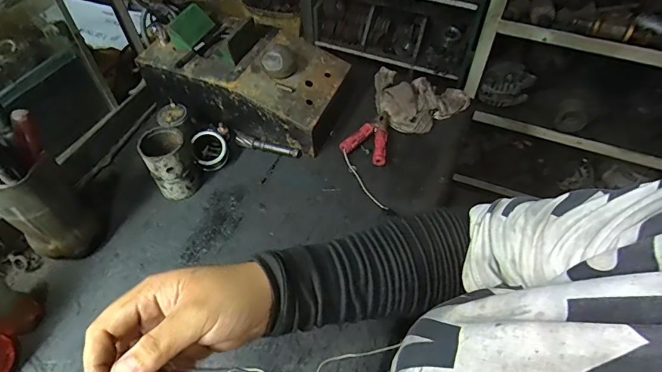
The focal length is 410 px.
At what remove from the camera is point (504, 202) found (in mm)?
361

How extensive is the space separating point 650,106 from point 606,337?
1.220 meters

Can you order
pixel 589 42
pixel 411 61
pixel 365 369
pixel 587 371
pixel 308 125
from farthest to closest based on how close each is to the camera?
pixel 411 61
pixel 589 42
pixel 308 125
pixel 365 369
pixel 587 371

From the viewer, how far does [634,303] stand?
0.206m

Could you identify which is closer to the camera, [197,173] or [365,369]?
[365,369]

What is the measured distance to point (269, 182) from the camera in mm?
703

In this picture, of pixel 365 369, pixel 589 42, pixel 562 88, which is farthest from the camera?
pixel 562 88

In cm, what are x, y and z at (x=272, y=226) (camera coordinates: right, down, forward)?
(-9.4, 6.4, 65.4)

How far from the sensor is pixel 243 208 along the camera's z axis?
26.56 inches

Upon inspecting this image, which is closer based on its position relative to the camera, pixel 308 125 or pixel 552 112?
pixel 308 125

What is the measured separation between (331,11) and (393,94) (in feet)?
3.203

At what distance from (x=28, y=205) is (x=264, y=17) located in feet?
4.314

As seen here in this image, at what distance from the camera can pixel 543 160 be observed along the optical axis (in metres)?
1.357

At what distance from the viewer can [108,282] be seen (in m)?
0.601

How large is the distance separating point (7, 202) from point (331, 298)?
1.432ft

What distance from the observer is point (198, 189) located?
697 millimetres

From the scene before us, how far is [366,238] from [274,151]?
0.429 m

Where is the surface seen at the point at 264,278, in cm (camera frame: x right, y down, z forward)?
(-4.6, 6.5, 28.5)

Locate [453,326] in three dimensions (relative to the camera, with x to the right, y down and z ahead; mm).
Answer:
(80, 92, 268)

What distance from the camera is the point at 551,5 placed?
39.51 inches

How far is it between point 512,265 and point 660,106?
1.157 metres

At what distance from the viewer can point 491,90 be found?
1249 millimetres

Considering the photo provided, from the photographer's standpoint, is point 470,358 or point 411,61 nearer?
point 470,358
